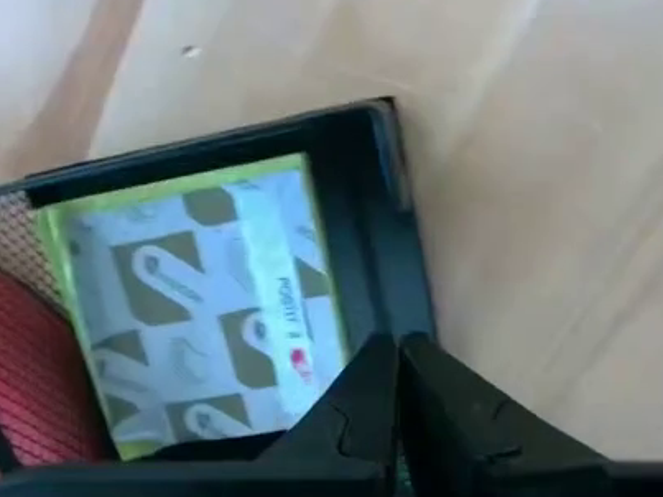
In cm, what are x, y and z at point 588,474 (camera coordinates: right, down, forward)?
(1.9, 1.7, 3.8)

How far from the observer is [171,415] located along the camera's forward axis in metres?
0.154

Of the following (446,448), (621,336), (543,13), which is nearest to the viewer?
(446,448)

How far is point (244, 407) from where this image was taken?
0.151 m

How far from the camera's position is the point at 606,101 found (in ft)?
0.444

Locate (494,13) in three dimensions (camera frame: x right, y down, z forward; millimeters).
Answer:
(41, -59, 134)

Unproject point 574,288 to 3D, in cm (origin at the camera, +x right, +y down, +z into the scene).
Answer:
(7.0, 1.2, 14.9)

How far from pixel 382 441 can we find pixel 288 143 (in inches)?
3.63

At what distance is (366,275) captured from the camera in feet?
0.474

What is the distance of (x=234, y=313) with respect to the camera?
14.6 cm

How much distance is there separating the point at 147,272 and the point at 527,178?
0.347ft

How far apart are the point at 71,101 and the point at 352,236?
0.292 ft

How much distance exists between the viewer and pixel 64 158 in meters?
0.160

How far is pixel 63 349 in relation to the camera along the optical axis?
0.156 metres

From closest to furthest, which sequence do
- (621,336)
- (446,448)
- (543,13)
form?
1. (446,448)
2. (543,13)
3. (621,336)

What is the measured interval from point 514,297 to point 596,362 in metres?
0.034

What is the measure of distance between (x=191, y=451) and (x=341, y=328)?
5.8cm

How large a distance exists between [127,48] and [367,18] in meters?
0.066

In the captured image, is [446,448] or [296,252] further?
[296,252]

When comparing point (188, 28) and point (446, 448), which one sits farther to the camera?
point (188, 28)

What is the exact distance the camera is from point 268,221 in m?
0.140

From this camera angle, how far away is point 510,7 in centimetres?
13.3
